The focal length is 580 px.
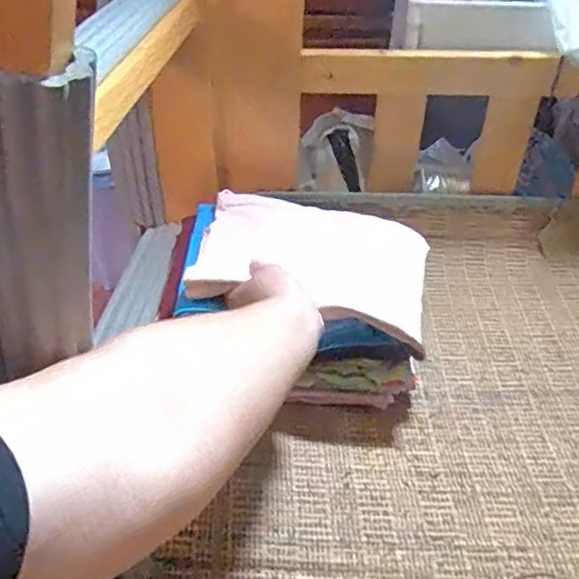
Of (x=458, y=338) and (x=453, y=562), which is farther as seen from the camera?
(x=458, y=338)

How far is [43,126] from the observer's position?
0.201 metres

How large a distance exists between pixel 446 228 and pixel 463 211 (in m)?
0.032

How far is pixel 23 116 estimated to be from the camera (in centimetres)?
19.6

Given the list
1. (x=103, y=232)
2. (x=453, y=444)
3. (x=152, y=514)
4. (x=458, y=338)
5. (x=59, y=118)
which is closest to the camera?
(x=59, y=118)

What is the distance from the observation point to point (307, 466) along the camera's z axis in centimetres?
52.6

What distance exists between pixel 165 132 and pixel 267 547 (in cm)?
46.5

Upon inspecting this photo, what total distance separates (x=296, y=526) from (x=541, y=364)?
1.086 feet

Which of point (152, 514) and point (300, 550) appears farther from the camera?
point (300, 550)

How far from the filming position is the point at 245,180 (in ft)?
2.532

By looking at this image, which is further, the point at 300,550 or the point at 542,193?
the point at 542,193

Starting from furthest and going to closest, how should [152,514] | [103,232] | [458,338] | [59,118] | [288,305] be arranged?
[103,232] > [458,338] > [288,305] > [152,514] > [59,118]

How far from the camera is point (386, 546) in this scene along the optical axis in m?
0.477

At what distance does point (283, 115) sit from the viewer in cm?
71.6

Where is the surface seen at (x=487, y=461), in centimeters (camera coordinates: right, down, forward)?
(18.7, 16.2, 54.3)

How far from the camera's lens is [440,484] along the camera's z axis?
0.525 metres

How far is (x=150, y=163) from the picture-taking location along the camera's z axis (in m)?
0.704

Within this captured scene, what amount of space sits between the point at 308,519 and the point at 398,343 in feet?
0.575

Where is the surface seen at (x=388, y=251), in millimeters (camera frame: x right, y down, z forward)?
(105, -40, 611)

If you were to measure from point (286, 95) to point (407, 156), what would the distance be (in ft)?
0.563

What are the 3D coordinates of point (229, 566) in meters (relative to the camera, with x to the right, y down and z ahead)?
(-0.046, 0.215, 0.447)

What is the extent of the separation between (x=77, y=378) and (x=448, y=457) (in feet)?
1.323

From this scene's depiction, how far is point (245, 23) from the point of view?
597 millimetres
